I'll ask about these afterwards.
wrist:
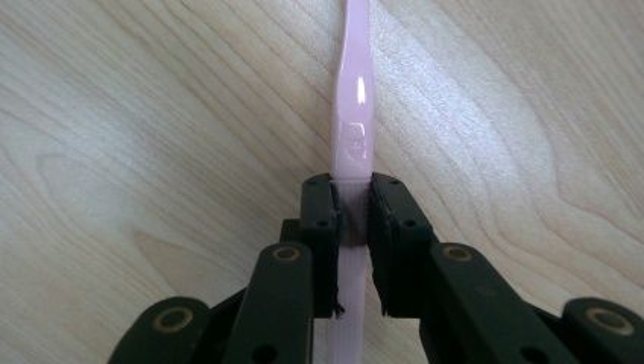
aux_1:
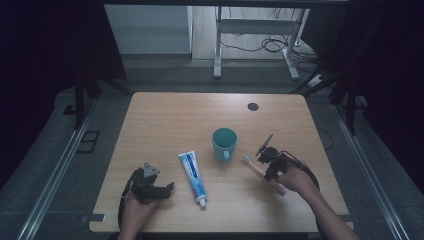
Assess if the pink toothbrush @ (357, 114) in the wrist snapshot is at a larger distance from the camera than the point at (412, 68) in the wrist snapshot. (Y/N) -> N
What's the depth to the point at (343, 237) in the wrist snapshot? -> about 96mm
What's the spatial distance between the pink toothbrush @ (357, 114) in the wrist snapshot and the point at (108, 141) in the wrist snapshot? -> about 91mm
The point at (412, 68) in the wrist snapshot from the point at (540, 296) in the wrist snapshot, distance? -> about 103mm
